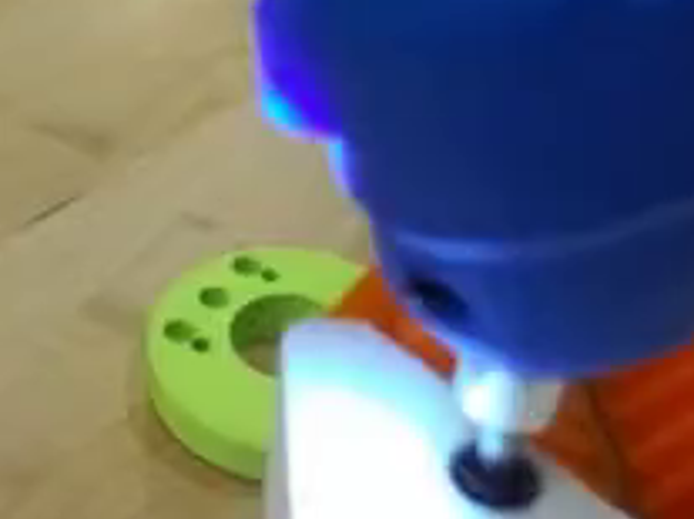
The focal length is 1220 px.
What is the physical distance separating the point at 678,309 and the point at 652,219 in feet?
0.044

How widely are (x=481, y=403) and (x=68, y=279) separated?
0.306 meters

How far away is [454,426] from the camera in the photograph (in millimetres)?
116

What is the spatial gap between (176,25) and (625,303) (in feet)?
1.472

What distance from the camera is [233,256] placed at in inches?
15.40

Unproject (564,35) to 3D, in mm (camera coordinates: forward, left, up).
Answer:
(82, -14, 15)

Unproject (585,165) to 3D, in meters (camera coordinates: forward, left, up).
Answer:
(0.089, -0.017, 0.007)

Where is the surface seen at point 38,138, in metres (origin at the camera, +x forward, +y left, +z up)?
(0.450, 0.117, 0.046)

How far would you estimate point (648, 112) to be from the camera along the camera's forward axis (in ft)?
0.283

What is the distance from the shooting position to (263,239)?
0.424m

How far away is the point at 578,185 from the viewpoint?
0.091 m

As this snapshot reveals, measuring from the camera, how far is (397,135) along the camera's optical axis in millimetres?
93

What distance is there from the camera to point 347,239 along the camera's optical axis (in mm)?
430

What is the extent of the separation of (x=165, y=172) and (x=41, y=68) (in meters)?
0.084

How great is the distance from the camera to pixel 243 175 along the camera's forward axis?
0.450m

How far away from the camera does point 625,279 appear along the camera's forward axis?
97 millimetres
